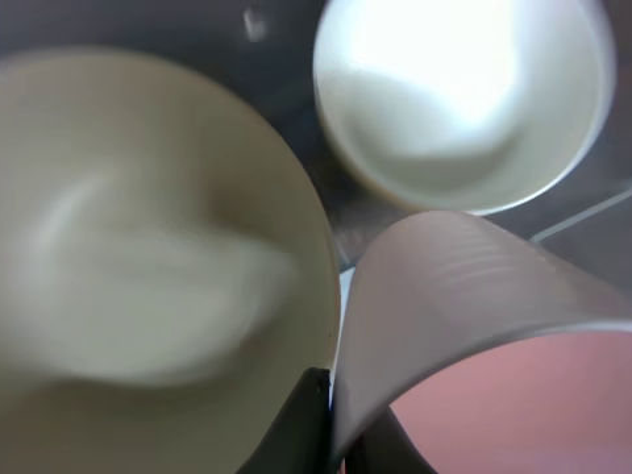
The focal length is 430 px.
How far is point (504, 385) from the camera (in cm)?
12.4
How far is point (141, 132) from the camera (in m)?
0.182
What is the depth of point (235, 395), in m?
0.190
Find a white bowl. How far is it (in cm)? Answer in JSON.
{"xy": [465, 83], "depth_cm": 22.4}
